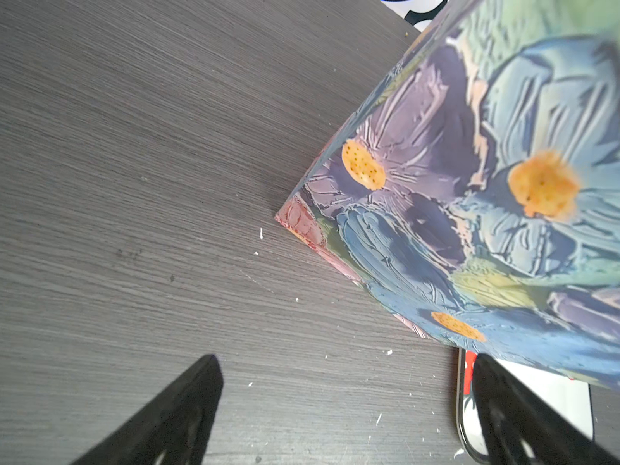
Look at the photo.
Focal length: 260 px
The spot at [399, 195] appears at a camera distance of 4.6 inches.
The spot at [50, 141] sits 8.5 inches from the camera.
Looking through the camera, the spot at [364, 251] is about 7.2 inches away.
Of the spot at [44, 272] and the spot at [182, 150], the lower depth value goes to the spot at [44, 272].
